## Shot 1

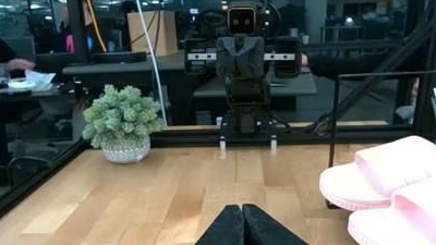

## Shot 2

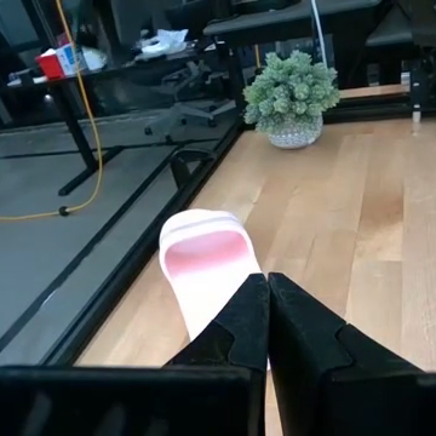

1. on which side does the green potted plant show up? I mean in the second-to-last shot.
left
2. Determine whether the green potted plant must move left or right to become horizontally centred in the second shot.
left
